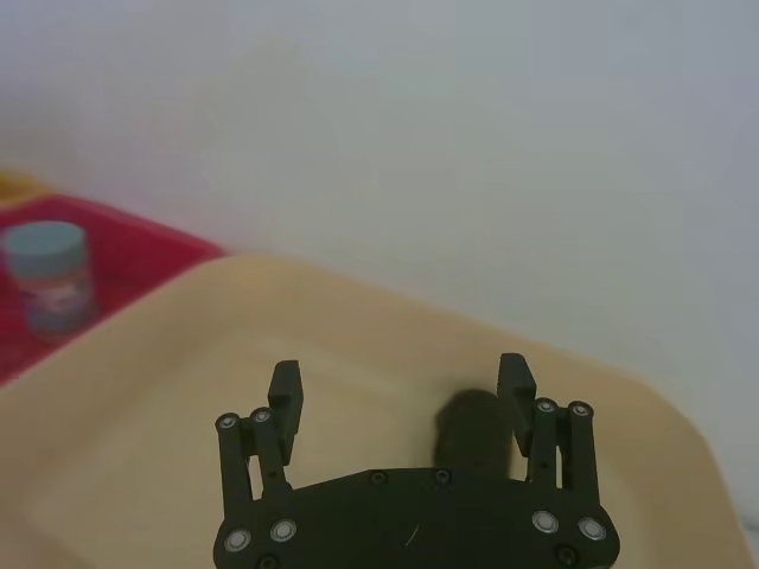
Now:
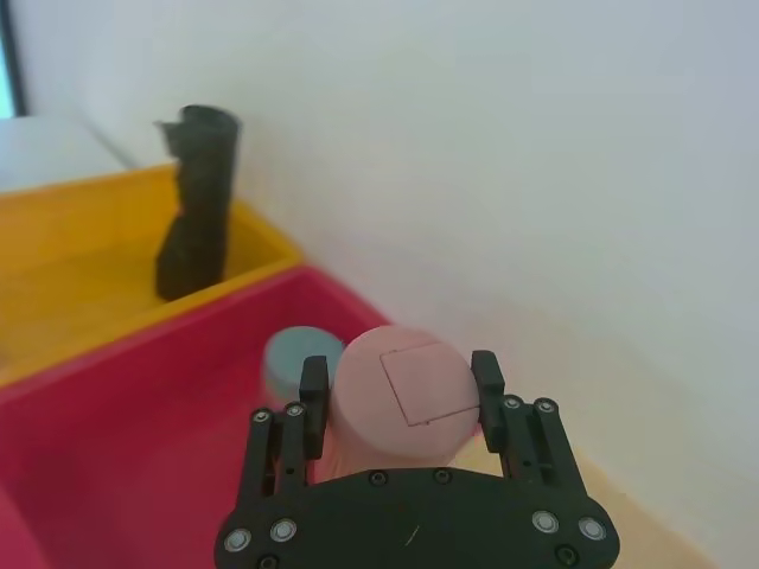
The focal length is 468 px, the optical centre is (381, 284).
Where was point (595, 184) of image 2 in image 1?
[218, 30]
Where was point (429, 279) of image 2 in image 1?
[153, 163]
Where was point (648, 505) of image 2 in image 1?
[355, 274]
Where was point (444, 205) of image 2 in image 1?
[136, 92]
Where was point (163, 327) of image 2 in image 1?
out of view
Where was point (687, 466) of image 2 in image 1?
[360, 227]
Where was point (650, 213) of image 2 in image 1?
[256, 39]
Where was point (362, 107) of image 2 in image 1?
[43, 27]
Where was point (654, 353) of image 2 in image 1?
[305, 148]
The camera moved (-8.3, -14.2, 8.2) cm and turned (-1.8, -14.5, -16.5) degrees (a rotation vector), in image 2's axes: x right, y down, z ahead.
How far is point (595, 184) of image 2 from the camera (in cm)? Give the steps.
Match in image 1: (218, 30)
Lens distortion: small
With the camera's turn undone = (218, 30) rotated by (1.8, 14.5, 16.5) degrees = (417, 1)
Parallax in y = 1 - 184 = -183 px
Pixels from centre = 1 - 284 = -283 px
Depth = (focal length * move down - pixels from centre * move ahead) / parallax = (468 * (-14.2) - (-283) * 8.2) / (-183) = (-6645.6 - (-2320.6)) / (-183) = -4325 / (-183) = 23.6 cm
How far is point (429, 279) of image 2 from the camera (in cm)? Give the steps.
Match in image 1: (153, 163)
Lens distortion: small
With the camera's turn undone = (153, 163) rotated by (1.8, 14.5, 16.5) degrees = (325, 117)
Parallax in y = 117 - 279 = -162 px
Pixels from centre = 117 - 284 = -167 px
Depth = (focal length * move down - pixels from centre * move ahead) / parallax = (468 * (-14.2) - (-167) * 8.2) / (-162) = (-6645.6 - (-1369.4)) / (-162) = -5276.2 / (-162) = 32.6 cm
